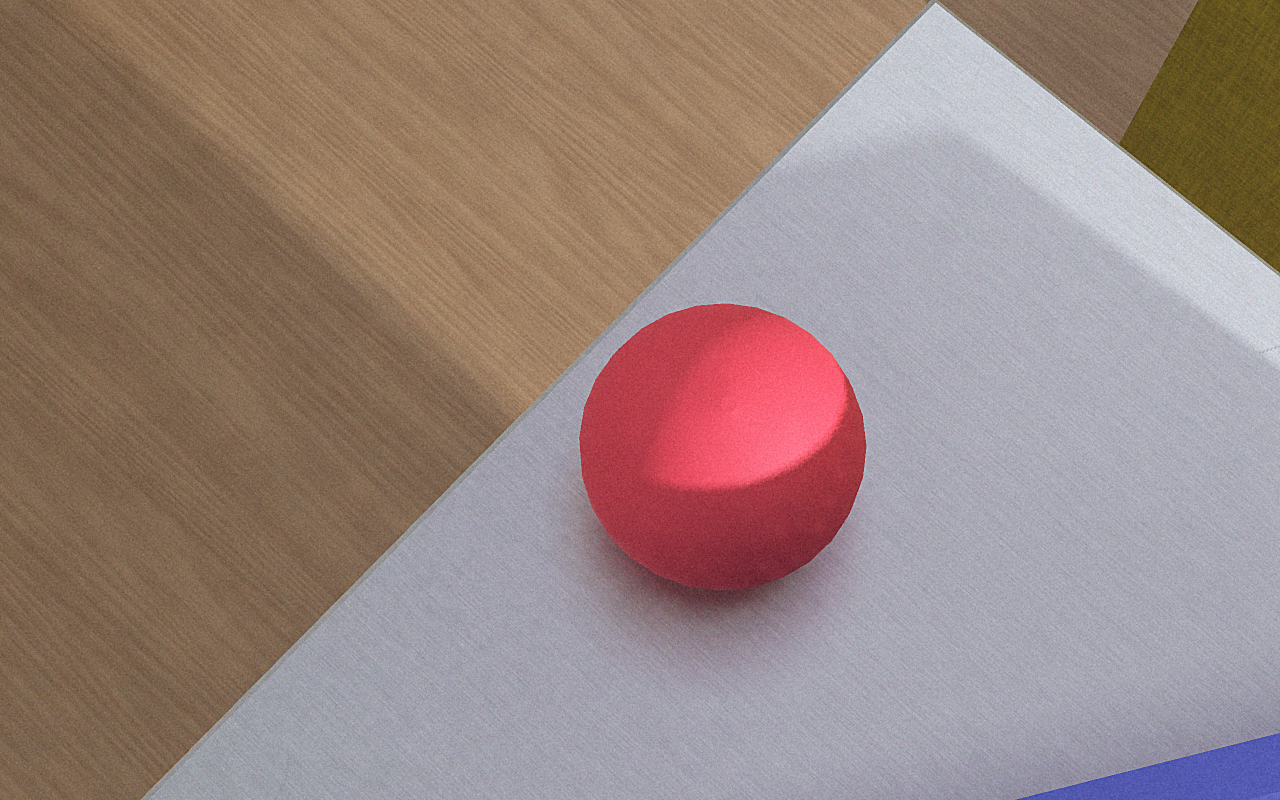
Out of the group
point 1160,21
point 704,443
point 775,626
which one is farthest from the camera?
point 1160,21

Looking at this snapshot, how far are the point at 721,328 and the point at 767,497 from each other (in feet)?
0.137

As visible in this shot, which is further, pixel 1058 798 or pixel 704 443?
pixel 704 443

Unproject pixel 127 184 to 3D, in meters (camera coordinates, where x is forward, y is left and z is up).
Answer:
(1.430, 0.370, 0.156)

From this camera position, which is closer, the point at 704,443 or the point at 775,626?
the point at 704,443

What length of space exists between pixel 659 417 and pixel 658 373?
0.036ft

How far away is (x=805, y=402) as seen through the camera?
45.5 centimetres

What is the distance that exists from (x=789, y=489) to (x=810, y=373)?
0.028 metres

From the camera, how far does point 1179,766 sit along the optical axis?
0.375m

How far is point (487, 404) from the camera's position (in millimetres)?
1381

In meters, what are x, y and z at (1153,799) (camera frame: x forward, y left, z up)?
(0.373, -0.097, -0.075)

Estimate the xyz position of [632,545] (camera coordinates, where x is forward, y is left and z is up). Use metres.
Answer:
(0.468, 0.002, -0.034)

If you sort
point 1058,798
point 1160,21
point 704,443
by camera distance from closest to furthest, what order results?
point 1058,798, point 704,443, point 1160,21

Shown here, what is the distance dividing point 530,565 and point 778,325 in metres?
0.095

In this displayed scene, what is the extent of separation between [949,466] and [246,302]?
960mm

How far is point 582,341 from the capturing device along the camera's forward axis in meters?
1.395

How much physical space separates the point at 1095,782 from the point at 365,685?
0.200m

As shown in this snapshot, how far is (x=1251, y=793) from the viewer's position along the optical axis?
374 millimetres

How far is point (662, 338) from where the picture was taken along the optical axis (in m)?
0.464

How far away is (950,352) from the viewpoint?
0.527 metres

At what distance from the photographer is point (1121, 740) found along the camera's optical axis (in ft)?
1.628

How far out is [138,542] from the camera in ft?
4.432

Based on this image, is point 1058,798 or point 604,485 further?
point 604,485
